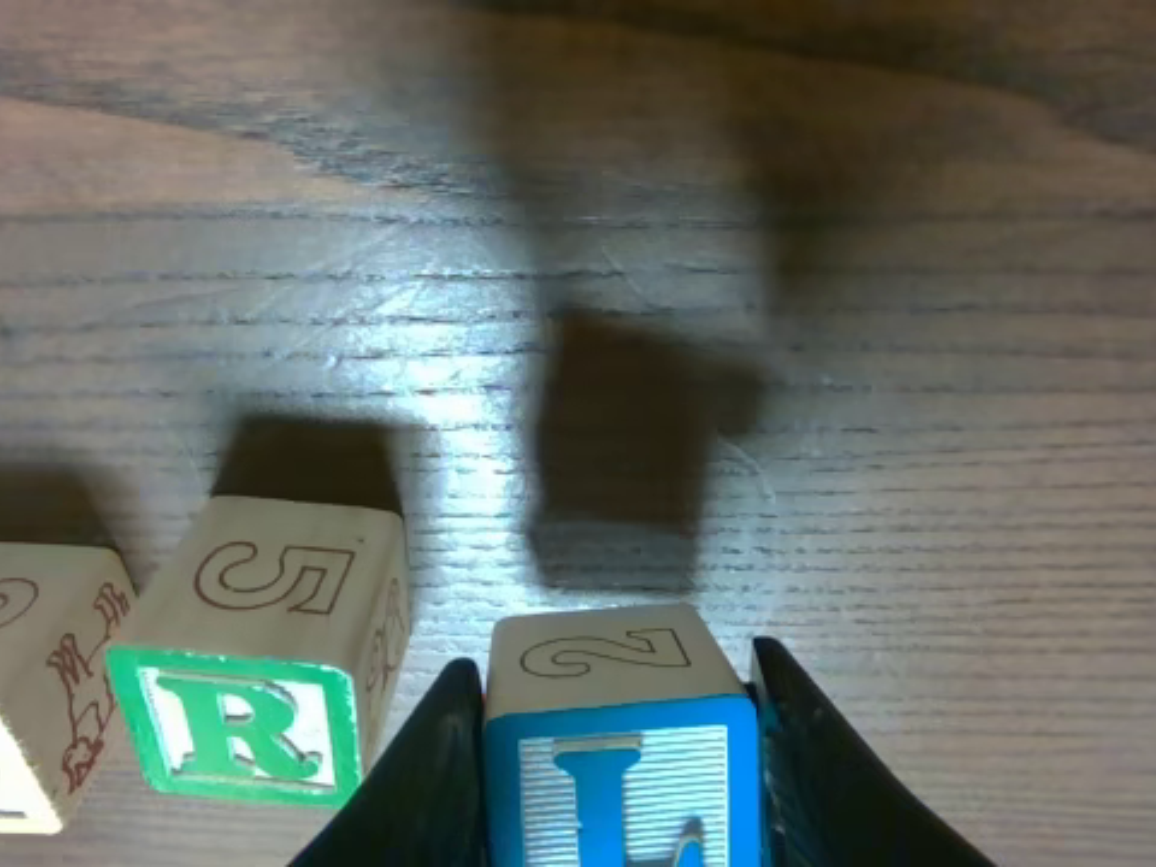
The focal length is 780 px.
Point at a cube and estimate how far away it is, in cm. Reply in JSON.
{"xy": [620, 718], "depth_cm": 8.0}
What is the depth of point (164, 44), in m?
0.085
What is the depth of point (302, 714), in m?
0.097
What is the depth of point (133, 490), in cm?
11.8
